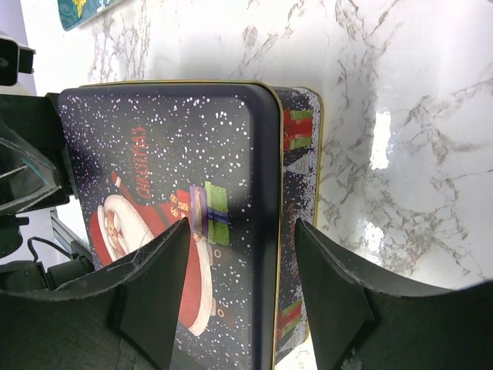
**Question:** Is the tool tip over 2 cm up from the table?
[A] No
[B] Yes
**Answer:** B

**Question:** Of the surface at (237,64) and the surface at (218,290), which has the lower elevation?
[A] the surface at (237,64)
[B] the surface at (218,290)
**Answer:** A

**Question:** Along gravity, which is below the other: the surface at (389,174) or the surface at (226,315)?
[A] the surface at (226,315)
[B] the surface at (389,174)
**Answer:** B

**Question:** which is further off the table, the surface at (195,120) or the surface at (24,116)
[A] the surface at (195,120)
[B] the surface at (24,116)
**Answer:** B

